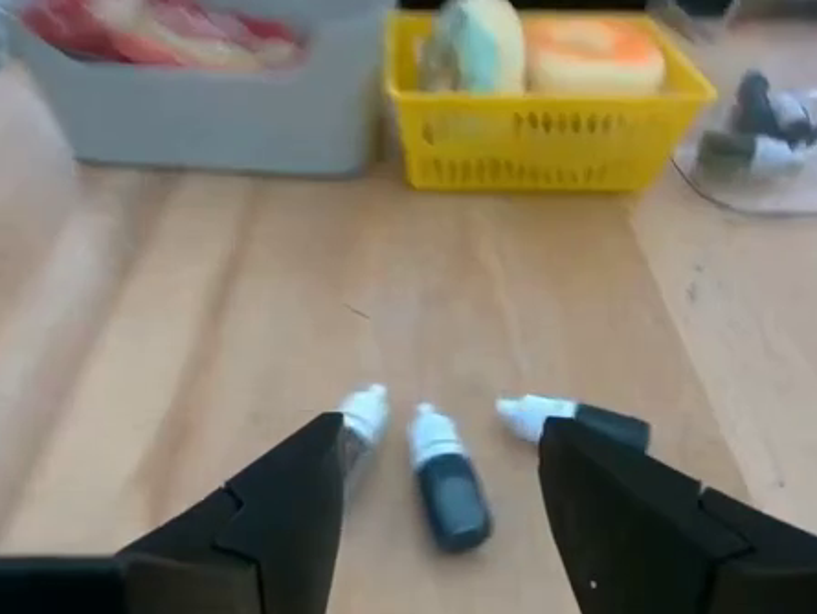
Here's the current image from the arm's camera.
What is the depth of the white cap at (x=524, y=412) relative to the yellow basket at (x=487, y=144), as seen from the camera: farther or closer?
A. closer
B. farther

A

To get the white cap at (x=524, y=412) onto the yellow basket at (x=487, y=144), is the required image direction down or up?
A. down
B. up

B

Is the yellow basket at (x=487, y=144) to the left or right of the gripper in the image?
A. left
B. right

B

